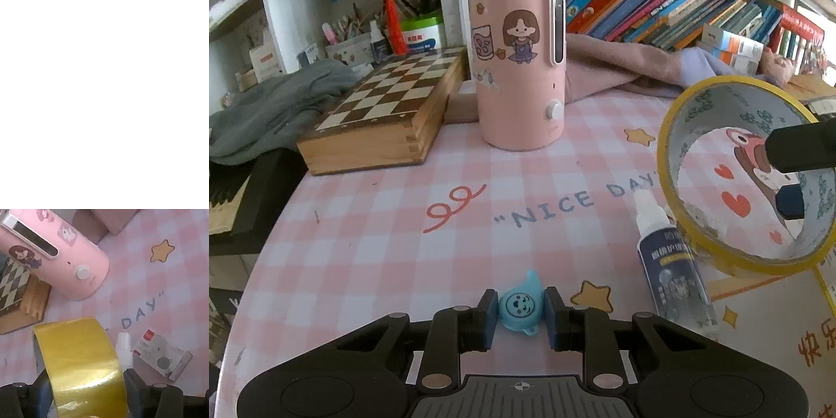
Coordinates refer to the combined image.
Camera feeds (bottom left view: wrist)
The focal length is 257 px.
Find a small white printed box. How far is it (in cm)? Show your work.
Position in the image: (162, 356)
Opposite edges: (152, 368), (169, 343)
Size in the image = √((169 - 152)² + (368 - 343)²) = 30 px
True size ≈ 2.8 cm
Depth = focal length · true size / size in the image = 257 · 2.8 / 30 = 24.0 cm
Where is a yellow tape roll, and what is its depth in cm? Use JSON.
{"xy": [83, 377], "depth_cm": 12.5}
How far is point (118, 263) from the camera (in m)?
0.358
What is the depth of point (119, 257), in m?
0.363
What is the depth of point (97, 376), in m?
0.127
